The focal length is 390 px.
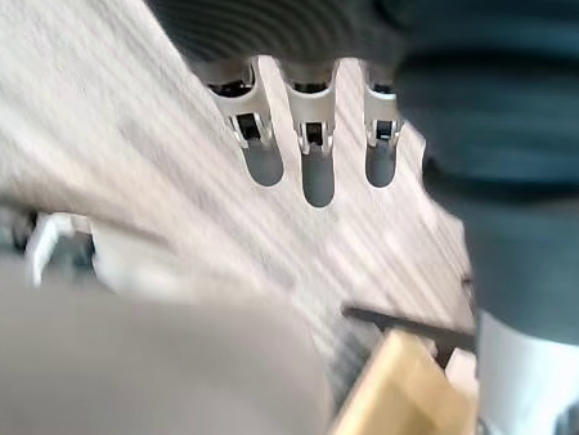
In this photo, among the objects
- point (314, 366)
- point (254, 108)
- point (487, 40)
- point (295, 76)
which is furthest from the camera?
point (314, 366)

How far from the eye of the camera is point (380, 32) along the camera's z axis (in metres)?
0.058

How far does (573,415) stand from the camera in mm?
59

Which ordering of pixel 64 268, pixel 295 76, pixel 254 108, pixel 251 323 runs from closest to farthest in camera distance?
pixel 295 76 → pixel 254 108 → pixel 251 323 → pixel 64 268

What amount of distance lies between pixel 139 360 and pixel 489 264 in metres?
0.120

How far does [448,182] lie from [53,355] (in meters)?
0.126

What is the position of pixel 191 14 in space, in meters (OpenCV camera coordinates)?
(-0.018, -0.039, 0.083)

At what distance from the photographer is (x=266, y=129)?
0.506 ft

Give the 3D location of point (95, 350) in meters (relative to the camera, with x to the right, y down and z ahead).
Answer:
(-0.062, 0.044, 0.133)

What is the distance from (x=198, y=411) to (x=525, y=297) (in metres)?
0.113

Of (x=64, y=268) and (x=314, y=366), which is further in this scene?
(x=64, y=268)

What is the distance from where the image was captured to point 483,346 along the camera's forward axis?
67 millimetres

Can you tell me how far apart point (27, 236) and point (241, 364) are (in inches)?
14.68

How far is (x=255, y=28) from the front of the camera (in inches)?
3.25

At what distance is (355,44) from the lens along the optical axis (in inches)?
3.06

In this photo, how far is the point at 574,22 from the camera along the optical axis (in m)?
0.038

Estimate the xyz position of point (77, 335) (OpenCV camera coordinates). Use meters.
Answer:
(-0.068, 0.039, 0.135)

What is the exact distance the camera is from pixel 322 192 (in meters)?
0.174

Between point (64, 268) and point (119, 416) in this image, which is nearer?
point (119, 416)

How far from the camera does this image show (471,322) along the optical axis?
849 millimetres

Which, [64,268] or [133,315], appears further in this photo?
[64,268]

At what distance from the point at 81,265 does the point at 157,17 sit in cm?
41.0

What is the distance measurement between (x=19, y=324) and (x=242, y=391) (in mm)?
73
